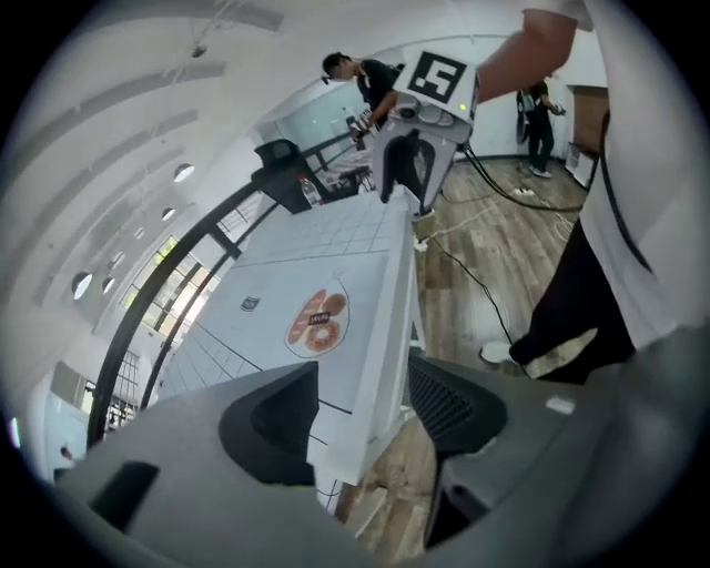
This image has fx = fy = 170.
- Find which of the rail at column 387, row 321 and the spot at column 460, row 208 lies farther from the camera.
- the spot at column 460, row 208
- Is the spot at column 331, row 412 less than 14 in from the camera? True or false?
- true
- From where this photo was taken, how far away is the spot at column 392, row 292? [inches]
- 7.5 in
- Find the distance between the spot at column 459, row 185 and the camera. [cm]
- 184.8 cm
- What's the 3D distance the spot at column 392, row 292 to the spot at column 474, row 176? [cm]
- 278.2 cm
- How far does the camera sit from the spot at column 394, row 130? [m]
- 0.176 m
